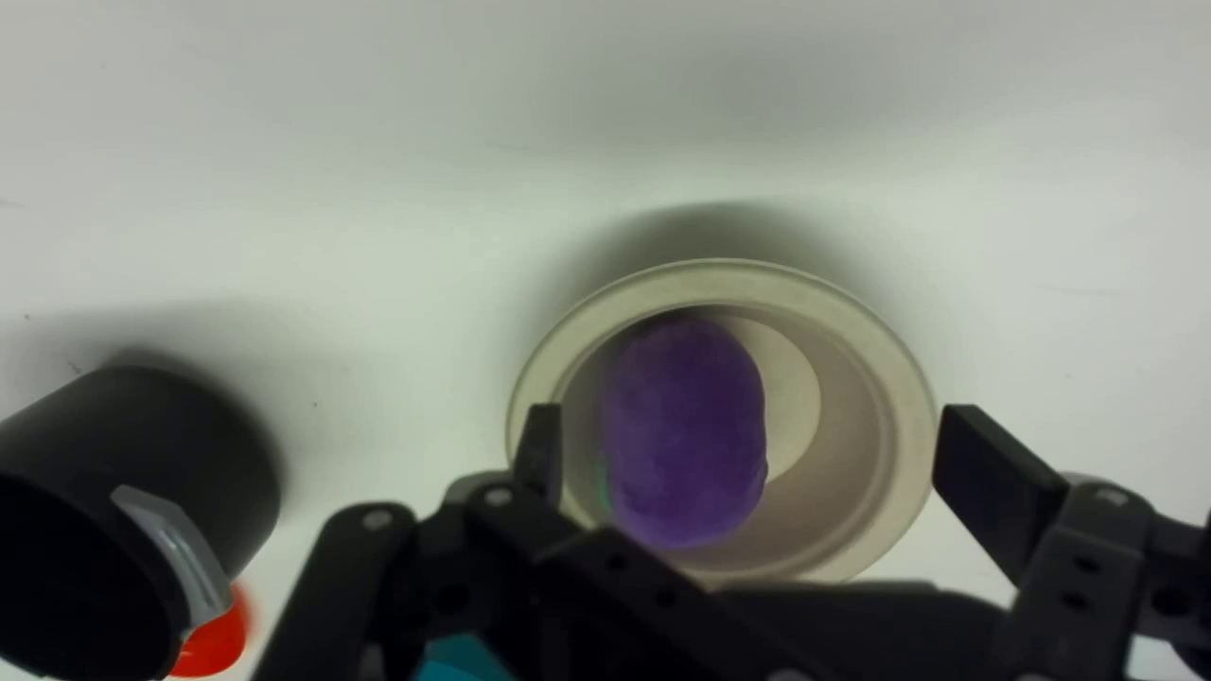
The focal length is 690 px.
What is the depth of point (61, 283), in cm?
29.0
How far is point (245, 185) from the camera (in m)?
0.262
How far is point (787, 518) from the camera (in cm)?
27.2
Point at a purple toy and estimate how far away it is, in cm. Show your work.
Pixel: (683, 403)
Opposite edges: (679, 319), (688, 546)
Size in pixels = √((688 − 679)² + (546 − 319)²) = 227 px
Real size ≈ 7.6 cm
Depth = focal length × real size / size in pixels = 690 × 7.6 / 227 = 23.1 cm
